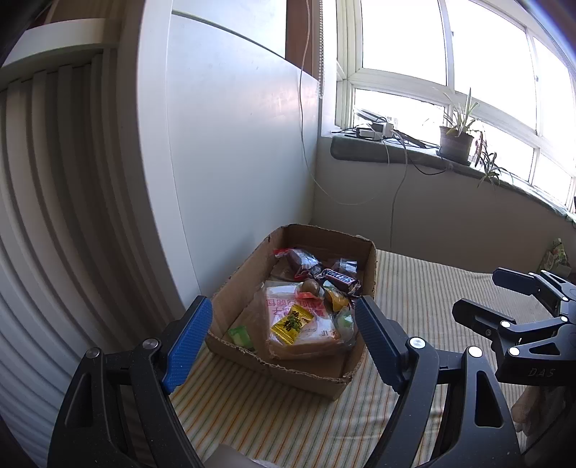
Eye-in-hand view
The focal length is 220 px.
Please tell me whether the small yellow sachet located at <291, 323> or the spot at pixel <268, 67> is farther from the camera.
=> spot at pixel <268, 67>
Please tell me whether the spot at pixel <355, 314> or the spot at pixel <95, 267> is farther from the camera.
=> spot at pixel <95, 267>
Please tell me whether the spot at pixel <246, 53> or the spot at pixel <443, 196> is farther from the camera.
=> spot at pixel <443, 196>
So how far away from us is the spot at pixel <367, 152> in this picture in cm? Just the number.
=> 65.2
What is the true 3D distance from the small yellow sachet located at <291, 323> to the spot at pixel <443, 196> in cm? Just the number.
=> 69.3
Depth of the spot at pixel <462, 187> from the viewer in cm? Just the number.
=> 55.5
